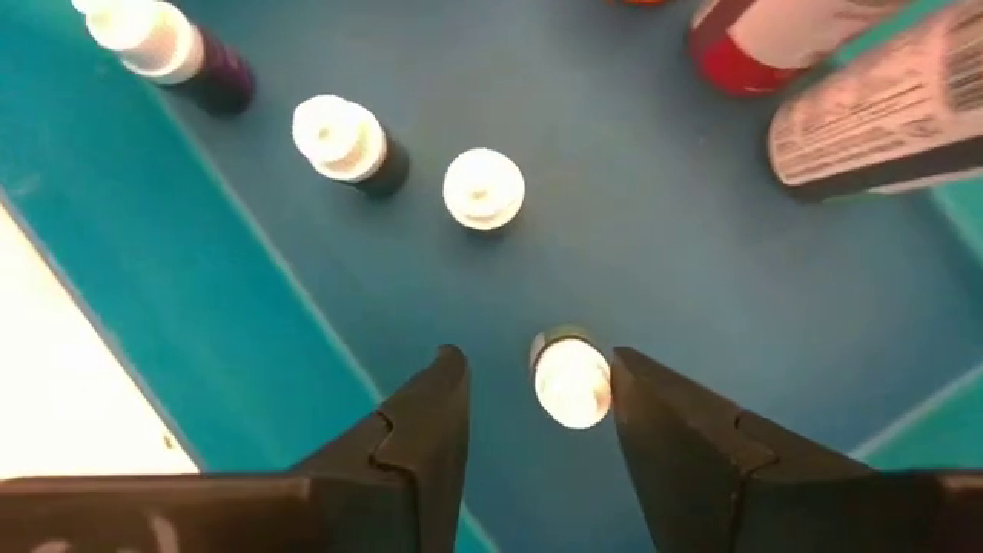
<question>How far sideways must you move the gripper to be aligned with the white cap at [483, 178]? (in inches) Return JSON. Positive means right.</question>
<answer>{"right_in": -0.5}</answer>
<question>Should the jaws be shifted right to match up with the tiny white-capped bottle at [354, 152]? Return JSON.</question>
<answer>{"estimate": false}</answer>
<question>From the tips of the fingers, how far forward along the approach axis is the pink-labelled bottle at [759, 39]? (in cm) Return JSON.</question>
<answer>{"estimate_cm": 3.0}</answer>
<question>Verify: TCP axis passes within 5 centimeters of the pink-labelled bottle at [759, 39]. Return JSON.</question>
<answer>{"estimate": false}</answer>
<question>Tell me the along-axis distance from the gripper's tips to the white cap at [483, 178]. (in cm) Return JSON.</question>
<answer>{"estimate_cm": 1.1}</answer>
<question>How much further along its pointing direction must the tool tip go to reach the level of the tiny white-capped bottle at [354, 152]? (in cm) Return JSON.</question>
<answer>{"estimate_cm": 1.6}</answer>
